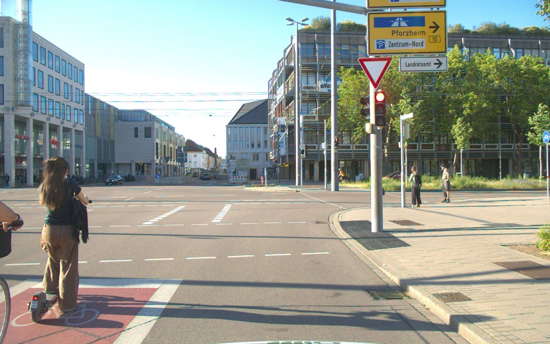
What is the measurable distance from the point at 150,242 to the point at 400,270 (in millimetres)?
5271

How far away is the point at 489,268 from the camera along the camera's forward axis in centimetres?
683

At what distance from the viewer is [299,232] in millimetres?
11191

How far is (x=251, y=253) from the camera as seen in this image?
27.8ft

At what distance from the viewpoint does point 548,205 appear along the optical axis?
1754 cm

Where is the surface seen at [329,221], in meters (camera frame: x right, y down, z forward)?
(1.50, 1.47, 13.80)

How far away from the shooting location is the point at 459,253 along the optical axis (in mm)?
8066

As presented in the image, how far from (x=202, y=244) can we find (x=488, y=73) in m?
61.3

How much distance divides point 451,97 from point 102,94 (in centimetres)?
4682

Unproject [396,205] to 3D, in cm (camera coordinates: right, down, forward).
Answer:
(500, 146, 1974)

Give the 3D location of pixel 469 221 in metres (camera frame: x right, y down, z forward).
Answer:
(5.30, 1.38, 12.91)

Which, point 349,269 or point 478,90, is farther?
point 478,90

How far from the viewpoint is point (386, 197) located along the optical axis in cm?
2445

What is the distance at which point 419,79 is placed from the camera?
5955cm

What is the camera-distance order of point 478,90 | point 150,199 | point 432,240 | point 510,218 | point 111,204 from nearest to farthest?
point 432,240 < point 510,218 < point 111,204 < point 150,199 < point 478,90

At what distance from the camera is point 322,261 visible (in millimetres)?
7724

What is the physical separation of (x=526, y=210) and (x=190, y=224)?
11050mm

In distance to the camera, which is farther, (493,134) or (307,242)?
(493,134)

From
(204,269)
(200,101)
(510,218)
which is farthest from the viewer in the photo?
(200,101)

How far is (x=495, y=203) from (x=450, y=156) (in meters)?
52.1

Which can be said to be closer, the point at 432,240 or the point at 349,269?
the point at 349,269

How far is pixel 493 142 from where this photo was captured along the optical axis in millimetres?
69255

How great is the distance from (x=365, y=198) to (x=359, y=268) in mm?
16648
